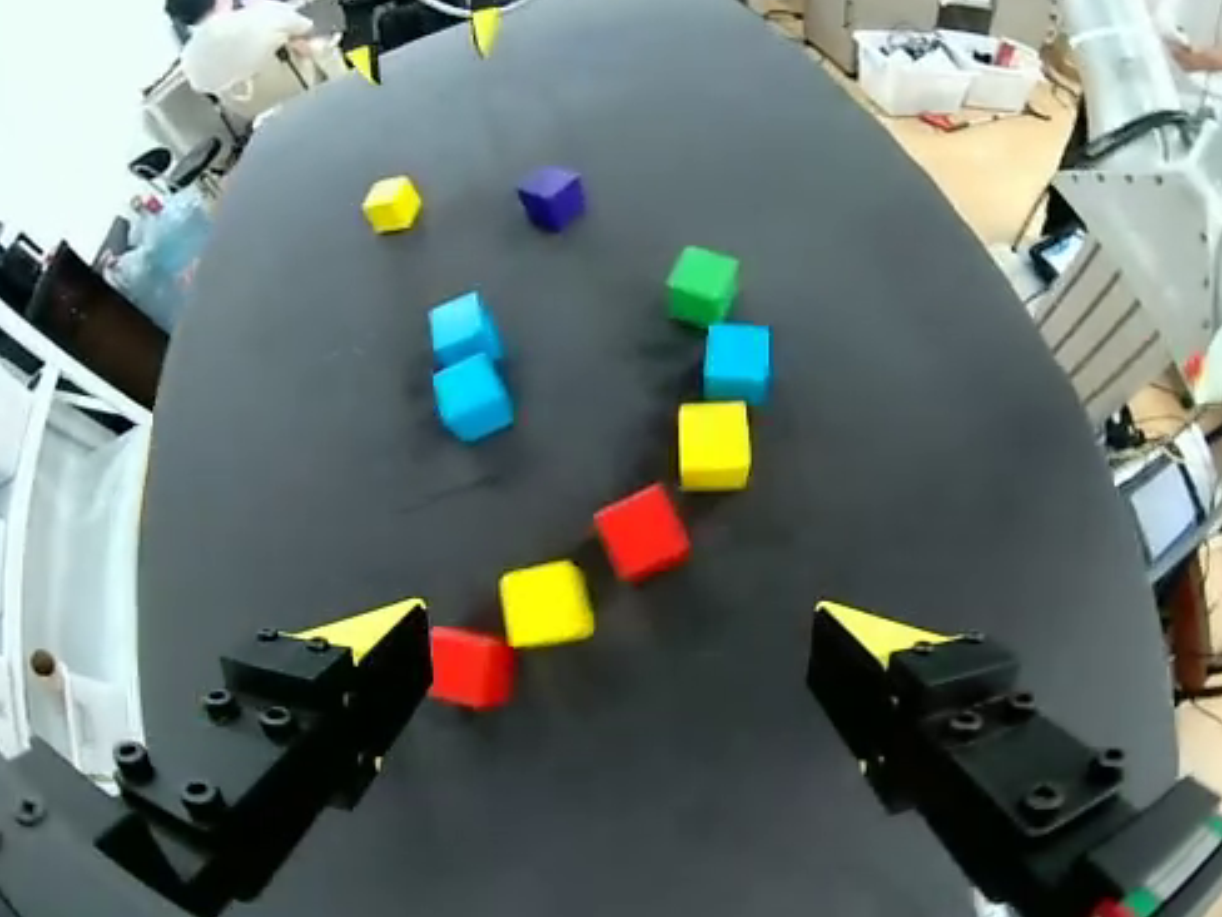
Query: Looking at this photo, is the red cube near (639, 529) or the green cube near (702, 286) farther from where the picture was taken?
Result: The green cube.
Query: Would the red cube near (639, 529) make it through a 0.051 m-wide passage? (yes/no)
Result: Yes.
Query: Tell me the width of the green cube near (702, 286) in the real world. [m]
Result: 0.036 m.
